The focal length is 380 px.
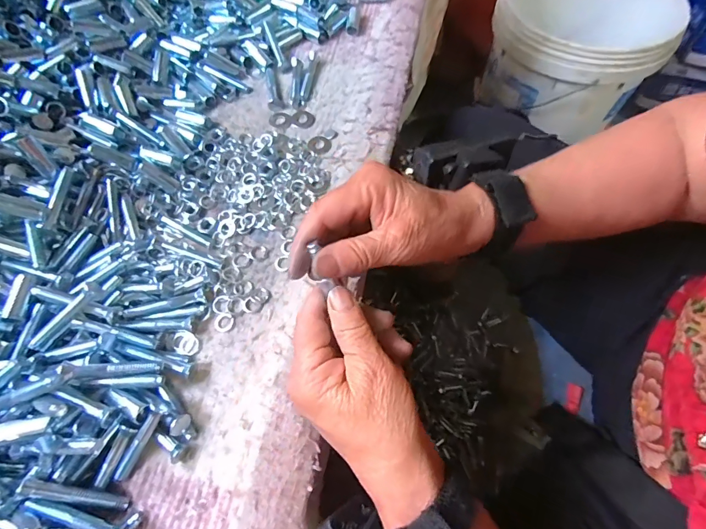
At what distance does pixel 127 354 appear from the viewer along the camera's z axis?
26.3 centimetres

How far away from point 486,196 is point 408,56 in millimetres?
239

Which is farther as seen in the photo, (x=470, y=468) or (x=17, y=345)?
(x=470, y=468)

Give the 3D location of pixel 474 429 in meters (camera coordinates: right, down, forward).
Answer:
(0.218, 0.296, 0.684)

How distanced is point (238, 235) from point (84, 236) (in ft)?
0.369

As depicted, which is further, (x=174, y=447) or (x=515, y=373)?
(x=515, y=373)

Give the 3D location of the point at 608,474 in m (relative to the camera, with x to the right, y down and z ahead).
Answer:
(0.202, 0.166, 0.301)

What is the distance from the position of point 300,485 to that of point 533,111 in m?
0.743

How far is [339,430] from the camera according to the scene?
0.198 meters

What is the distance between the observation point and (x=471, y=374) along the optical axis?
71.6cm

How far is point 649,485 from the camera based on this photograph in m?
0.277

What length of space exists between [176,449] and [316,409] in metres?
0.109

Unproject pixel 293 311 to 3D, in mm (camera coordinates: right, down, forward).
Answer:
(-44, 35, 280)

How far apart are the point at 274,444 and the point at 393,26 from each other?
42.4 centimetres

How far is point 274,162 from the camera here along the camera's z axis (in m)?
0.347

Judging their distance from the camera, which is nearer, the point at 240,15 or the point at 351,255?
the point at 351,255

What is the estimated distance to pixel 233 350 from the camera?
0.275 m

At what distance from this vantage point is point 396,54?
399mm

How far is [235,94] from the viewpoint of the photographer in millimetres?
389

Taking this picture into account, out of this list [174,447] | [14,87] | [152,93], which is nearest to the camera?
[174,447]

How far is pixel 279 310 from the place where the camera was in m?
0.284

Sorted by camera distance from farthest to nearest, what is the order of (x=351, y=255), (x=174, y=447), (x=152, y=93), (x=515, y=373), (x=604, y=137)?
(x=515, y=373), (x=152, y=93), (x=604, y=137), (x=174, y=447), (x=351, y=255)

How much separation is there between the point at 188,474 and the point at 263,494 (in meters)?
0.053
